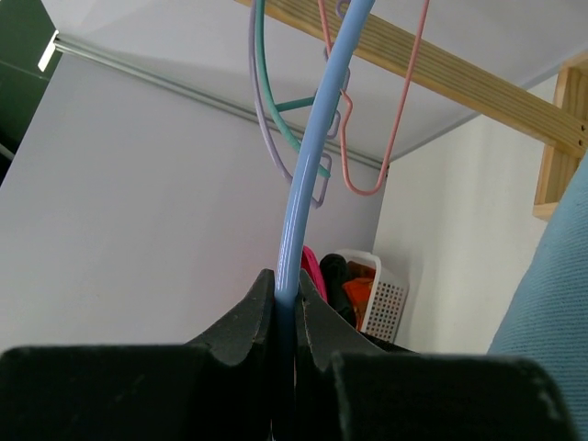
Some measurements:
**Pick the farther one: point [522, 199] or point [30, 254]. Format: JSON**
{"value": "point [30, 254]"}

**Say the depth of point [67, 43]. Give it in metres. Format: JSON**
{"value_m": 0.889}

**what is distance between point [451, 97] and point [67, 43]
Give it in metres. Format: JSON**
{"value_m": 0.931}

